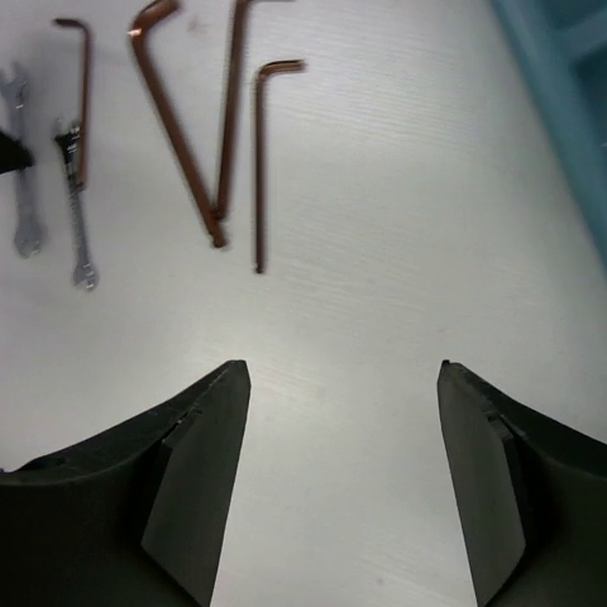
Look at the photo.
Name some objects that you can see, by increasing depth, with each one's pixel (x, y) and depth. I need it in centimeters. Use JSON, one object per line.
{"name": "copper hex key", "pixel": [268, 70], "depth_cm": 33.7}
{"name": "copper hex key", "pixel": [226, 157], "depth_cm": 35.2}
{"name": "copper hex key", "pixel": [66, 23], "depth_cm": 37.3}
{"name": "silver wrench", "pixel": [85, 276], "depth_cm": 39.6}

